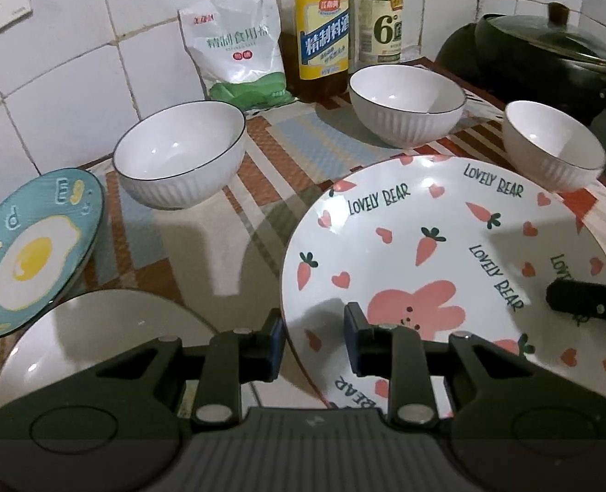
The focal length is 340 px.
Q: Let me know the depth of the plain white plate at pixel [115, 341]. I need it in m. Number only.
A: 0.193
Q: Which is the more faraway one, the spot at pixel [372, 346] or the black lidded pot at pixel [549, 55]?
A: black lidded pot at pixel [549, 55]
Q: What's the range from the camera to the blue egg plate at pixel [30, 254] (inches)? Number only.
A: 10.1
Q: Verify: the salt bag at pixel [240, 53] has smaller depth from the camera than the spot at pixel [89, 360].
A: no
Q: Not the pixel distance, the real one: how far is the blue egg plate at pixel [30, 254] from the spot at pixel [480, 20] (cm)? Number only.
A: 68.0
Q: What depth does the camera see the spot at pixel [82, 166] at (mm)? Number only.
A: 351
